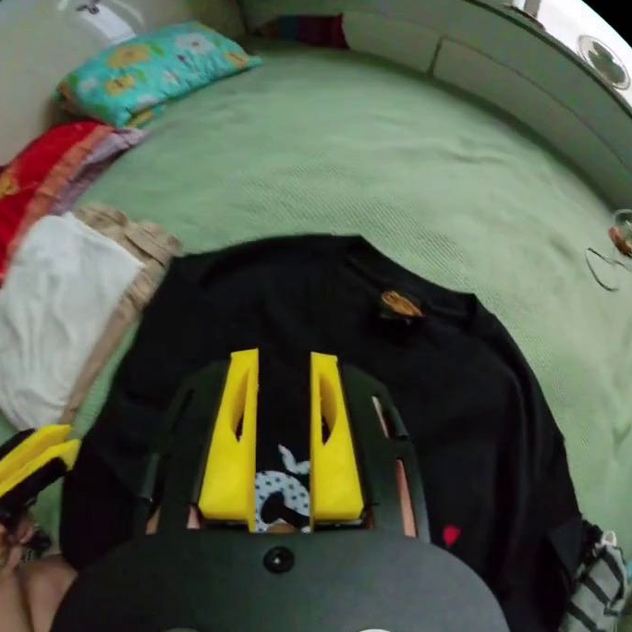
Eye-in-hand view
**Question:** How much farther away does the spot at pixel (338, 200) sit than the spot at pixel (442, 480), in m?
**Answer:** Measured from the camera, the spot at pixel (338, 200) sits behind the spot at pixel (442, 480) by 0.137 m.

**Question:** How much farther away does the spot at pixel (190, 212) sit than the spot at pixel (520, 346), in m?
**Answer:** Measured from the camera, the spot at pixel (190, 212) sits behind the spot at pixel (520, 346) by 0.062 m.

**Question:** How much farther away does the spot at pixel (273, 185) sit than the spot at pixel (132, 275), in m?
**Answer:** Measured from the camera, the spot at pixel (273, 185) sits behind the spot at pixel (132, 275) by 0.094 m.

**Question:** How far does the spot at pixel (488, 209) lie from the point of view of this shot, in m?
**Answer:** Looking through the camera, the spot at pixel (488, 209) is about 0.388 m away.

